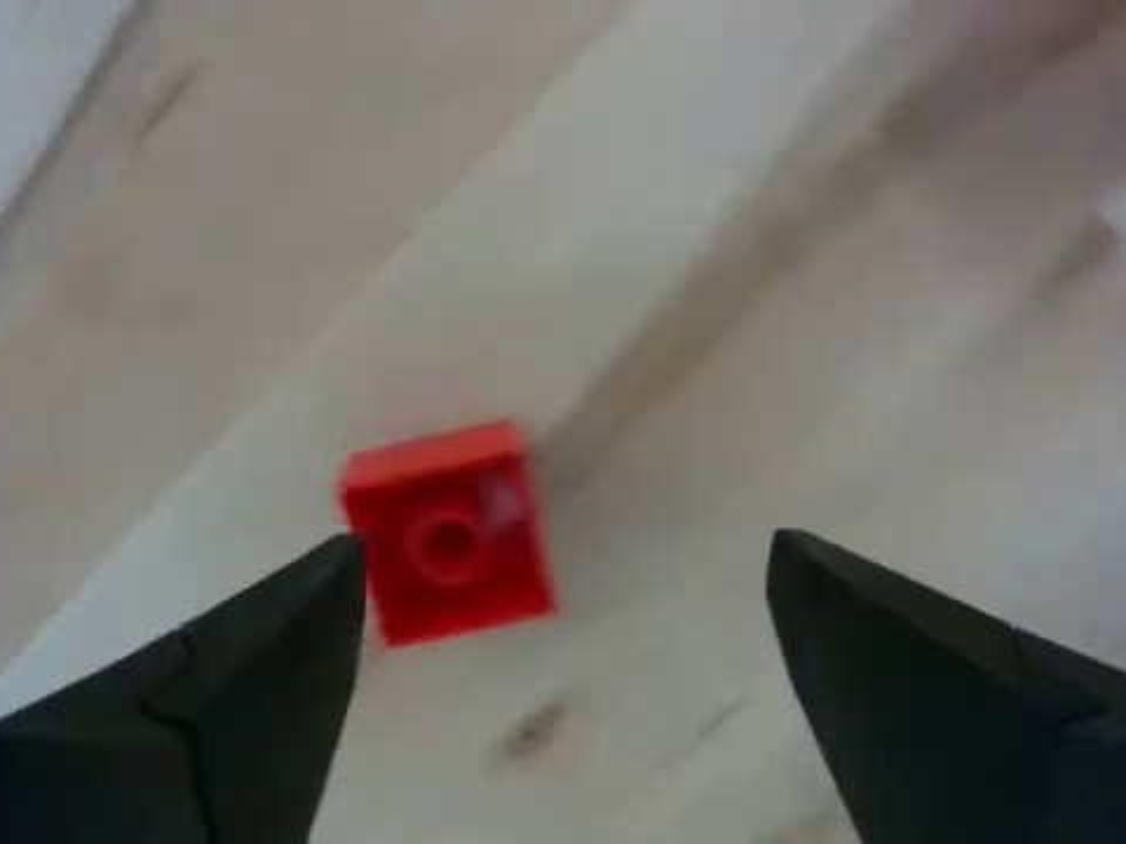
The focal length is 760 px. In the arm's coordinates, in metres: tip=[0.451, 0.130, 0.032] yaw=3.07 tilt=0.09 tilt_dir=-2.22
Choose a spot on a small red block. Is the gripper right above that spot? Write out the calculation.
Small red block: at (437, 491)
Spot straight below the gripper: (544, 469)
Offset right in the picture: about -0.020 m
Offset up in the picture: about 0.003 m
Picture right, in the arm's axes = (cos(yaw), sin(yaw)) = (cos(3.07), sin(3.07)) = (-0.997, 0.072)
Picture up, in the arm's axes = (-sin(yaw), cos(yaw)) = (-0.072, -0.997)
Move = offset right * picture right + offset up * picture up = -0.020 * (-0.997, 0.072) + 0.003 * (-0.072, -0.997) = (0.020, -0.004) m
New position = tip + move = (0.451, 0.130) + (0.020, -0.004) = (0.471, 0.126) m
Length of the move = sqrt(0.020^2 + (-0.004)^2) = 0.02040 m
Lined up (within 0.02 m)? 0.02040 >= 0.02, so no
